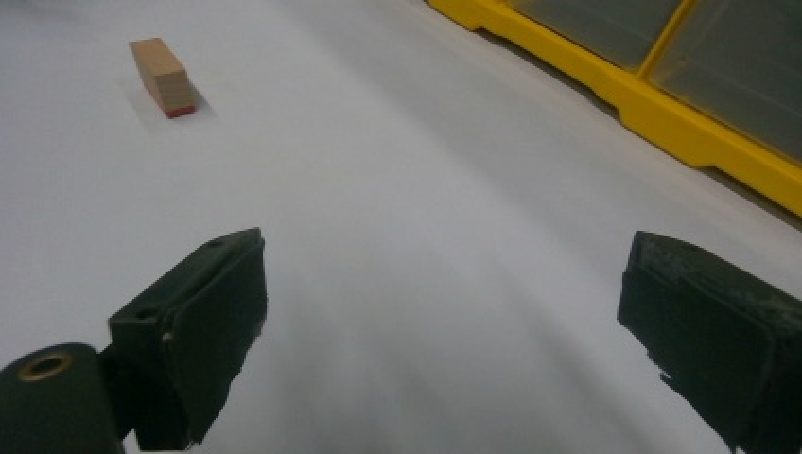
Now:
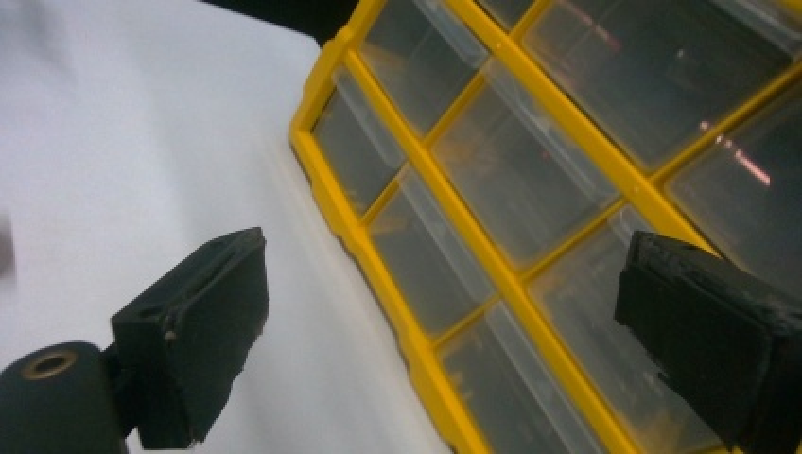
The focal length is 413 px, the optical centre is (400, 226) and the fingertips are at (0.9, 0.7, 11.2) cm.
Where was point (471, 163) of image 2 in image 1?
out of view
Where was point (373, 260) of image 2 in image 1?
[530, 26]
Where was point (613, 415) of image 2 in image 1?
out of view
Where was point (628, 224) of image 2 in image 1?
out of view
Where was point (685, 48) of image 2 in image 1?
out of view
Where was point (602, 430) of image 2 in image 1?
out of view
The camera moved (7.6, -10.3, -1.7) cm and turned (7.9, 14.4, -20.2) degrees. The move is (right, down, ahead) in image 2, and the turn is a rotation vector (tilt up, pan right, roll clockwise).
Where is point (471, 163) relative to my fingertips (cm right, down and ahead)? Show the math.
Same point in image 1: out of view, so can't triangulate
Estimated depth ≈ 28.6 cm
Right of the camera = (x - centre x) * depth / focal length = (471 - 400) * 28.6 / 413 = 4.9 cm
Down from the camera = (y - centre y) * depth / focal length = (163 - 226) * 28.6 / 413 = -4.4 cm
Offset = (right, down, depth) - fingertips = (4.9, -4.4, 28.6) - (0.9, 0.7, 11.2) = (4.0, -5.1, 17.4) cm
Between the fingers? no
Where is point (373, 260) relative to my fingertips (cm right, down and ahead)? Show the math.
Same point in image 1: (530, 26)
Lens distortion: small
Without the rotation = (530, 26) rotated by (-7.9, -14.4, 20.2) degrees = (465, 134)
Disparity in y = 134 - 260 = -126 px
Pixels from centre = 134 - 226 = -92 px
Depth = (focal length * move down - pixels from centre * move ahead) / disparity = (413 * (-10.3) - (-92) * (-1.7)) / (-126) = (-4253.9 - 156.4) / (-126) = -4410.3 / (-126) = 35.0 cm
Right of the camera = (x - centre x) * depth / focal length = (373 - 400) * 35.0 / 413 = -2.3 cm
Down from the camera = (y - centre y) * depth / focal length = (260 - 226) * 35.0 / 413 = 2.9 cm
Offset = (right, down, depth) - fingertips = (-2.3, 2.9, 35.0) - (0.9, 0.7, 11.2) = (-3.2, 2.2, 23.8) cm
Between the fingers? no
